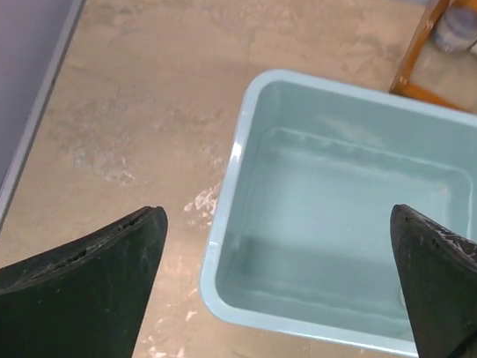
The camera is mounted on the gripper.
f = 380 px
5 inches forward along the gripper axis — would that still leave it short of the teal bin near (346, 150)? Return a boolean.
true
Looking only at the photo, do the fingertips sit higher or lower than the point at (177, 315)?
The fingertips are higher in the photo.
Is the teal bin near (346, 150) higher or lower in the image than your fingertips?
In the image, the teal bin near (346, 150) appears higher than the fingertips.
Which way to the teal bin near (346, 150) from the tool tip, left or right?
Should be right.
